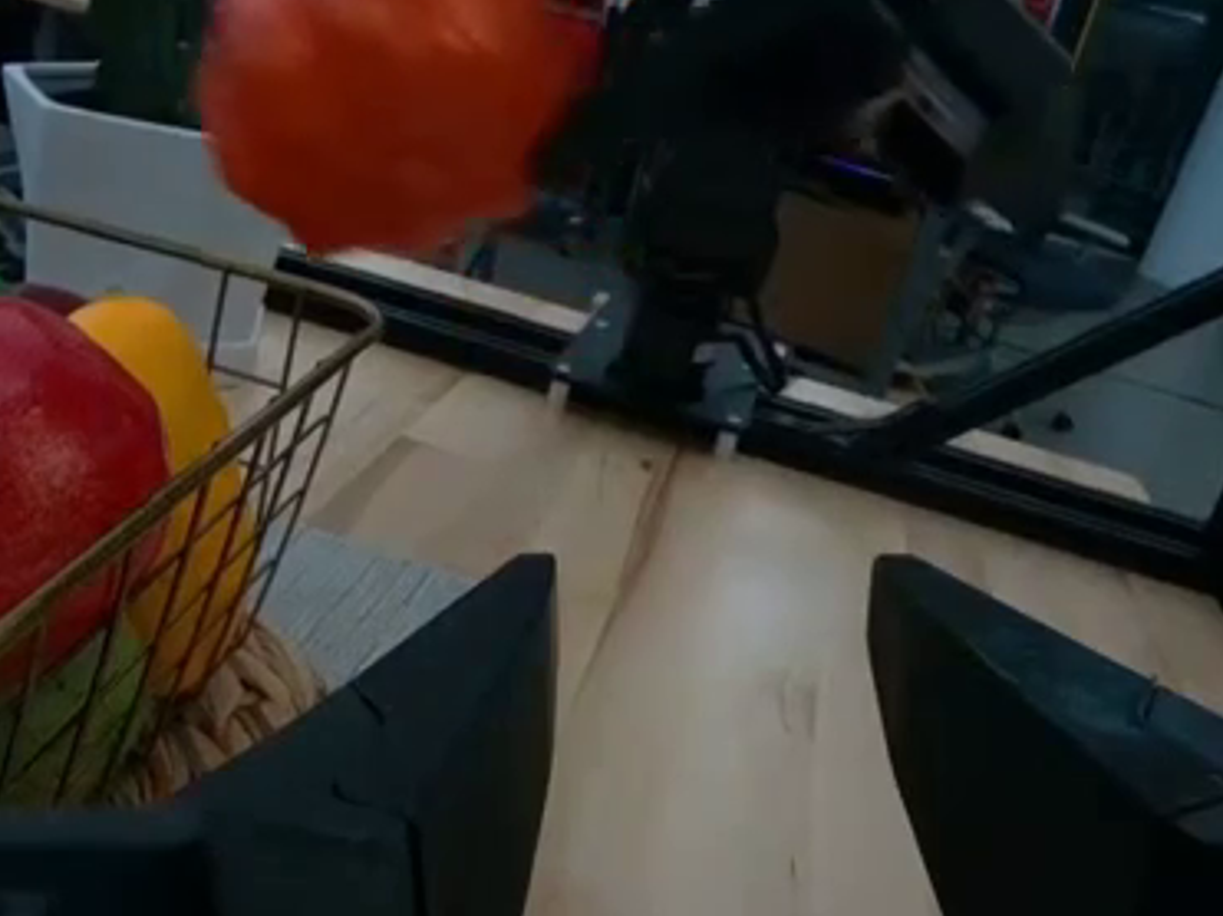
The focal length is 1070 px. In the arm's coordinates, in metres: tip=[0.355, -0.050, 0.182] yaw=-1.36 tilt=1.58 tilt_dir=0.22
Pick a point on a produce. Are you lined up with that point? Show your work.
Produce: pixel (130, 321)
Where the gripper would land if lowered vertically: below the picture
Offset right in the picture ≈ -0.142 m
Offset up in the picture ≈ 0.195 m
Picture right, in the arm's axes = (cos(yaw), sin(yaw)) = (cos(-1.36), sin(-1.36)) = (0.209, -0.978)
Picture up, in the arm's axes = (-sin(yaw), cos(yaw)) = (0.978, 0.209)
Move = offset right × picture right + offset up × picture up = -0.142 × (0.209, -0.978) + 0.195 × (0.978, 0.209) = (0.161, 0.180) m
New position = tip + move = (0.355, -0.050) + (0.161, 0.180) = (0.516, 0.130) m
Length of the move = √(0.161² + 0.180²) = 0.241 m
Lined up (within 0.02 m)? 0.241 ≥ 0.02, so no
